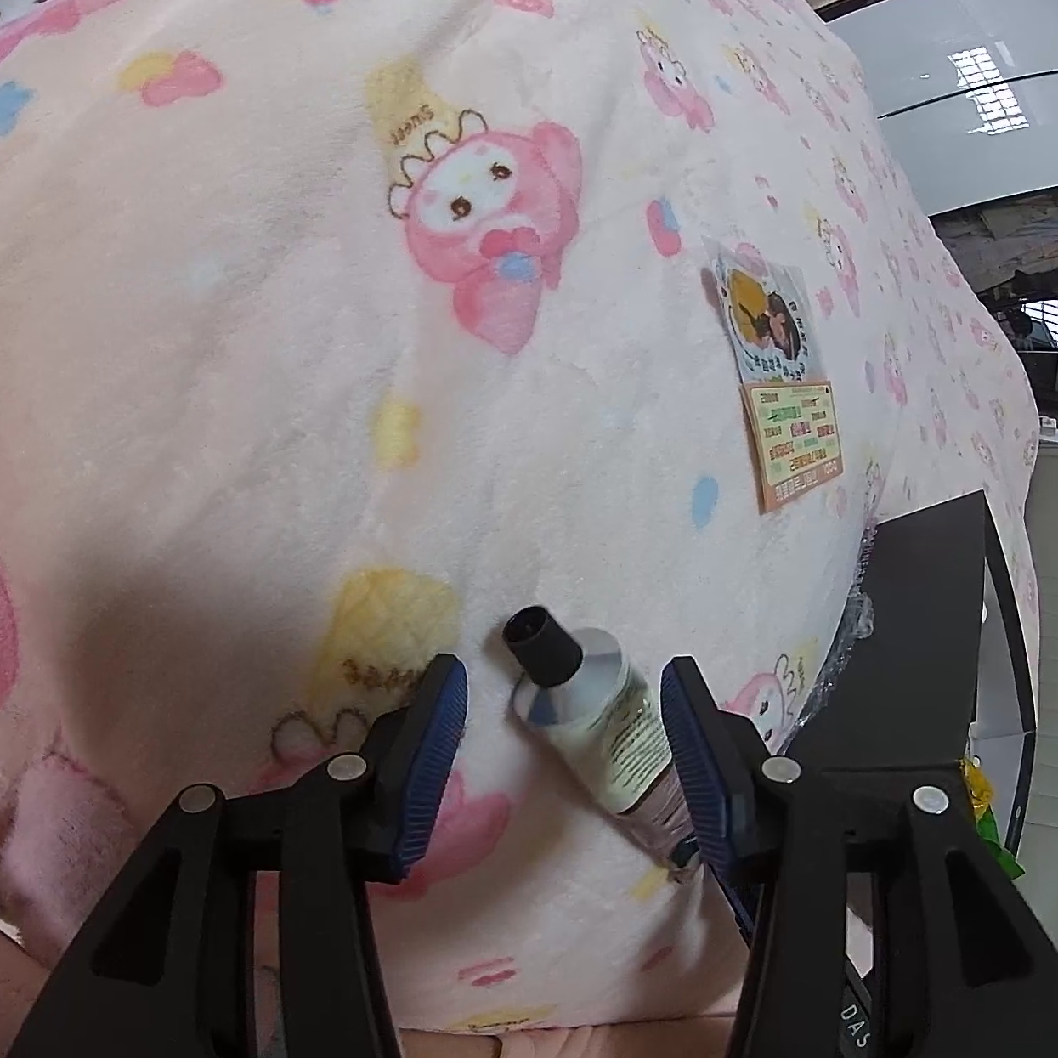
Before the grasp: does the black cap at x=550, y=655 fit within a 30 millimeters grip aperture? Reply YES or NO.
YES
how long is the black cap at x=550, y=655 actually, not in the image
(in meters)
0.021 meters
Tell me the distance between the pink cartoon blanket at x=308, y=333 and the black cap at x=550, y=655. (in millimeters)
91 millimeters
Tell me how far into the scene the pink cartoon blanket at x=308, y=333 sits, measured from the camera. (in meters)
0.095 meters
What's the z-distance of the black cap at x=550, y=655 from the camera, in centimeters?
12.2 centimeters
